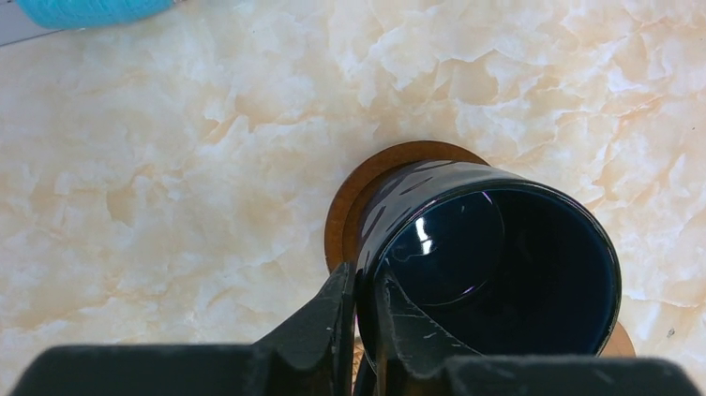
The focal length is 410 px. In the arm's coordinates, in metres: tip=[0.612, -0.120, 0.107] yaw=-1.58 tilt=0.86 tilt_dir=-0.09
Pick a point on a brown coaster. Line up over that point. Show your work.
Brown coaster: at (363, 182)
Where the gripper would land: (362, 277)
Error right in the picture ≈ 0.007 m
Error up in the picture ≈ 0.041 m
Picture right, in the arm's axes = (cos(yaw), sin(yaw)) = (cos(-1.58), sin(-1.58)) = (-0.009, -1.000)
Picture up, in the arm's axes = (-sin(yaw), cos(yaw)) = (1.000, -0.009)
Move = error right × picture right + error up × picture up = 0.007 × (-0.009, -1.000) + 0.041 × (1.000, -0.009) = (0.041, -0.007) m
Target = tip + move = (0.612, -0.120) + (0.041, -0.007) = (0.653, -0.127) m
Length of the move = √(0.041² + (-0.007)²) = 0.042 m
Lined up before the move (within 0.02 m)? 0.042 ≥ 0.02, so no
